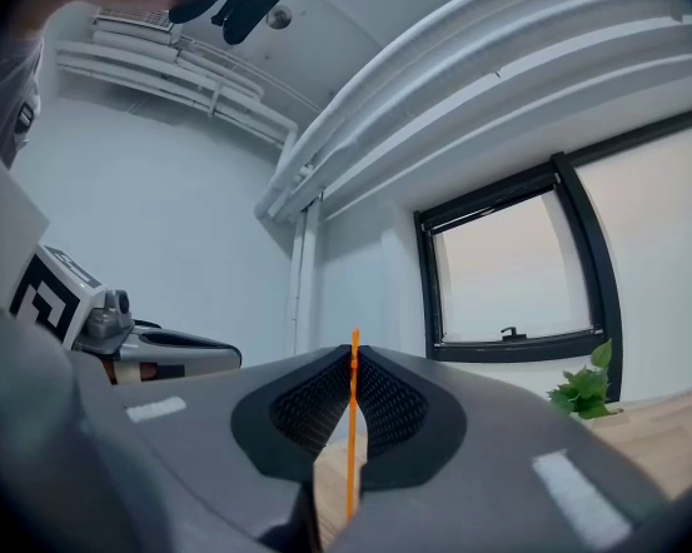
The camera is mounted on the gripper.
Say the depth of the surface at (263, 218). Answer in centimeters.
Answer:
158.5 cm
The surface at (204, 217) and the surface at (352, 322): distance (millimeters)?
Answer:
1359 mm
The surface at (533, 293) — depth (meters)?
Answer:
0.640 m
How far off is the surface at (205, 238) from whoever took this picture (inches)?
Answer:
49.5 in
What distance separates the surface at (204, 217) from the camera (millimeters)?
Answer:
1259 mm
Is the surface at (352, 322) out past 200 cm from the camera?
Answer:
nope
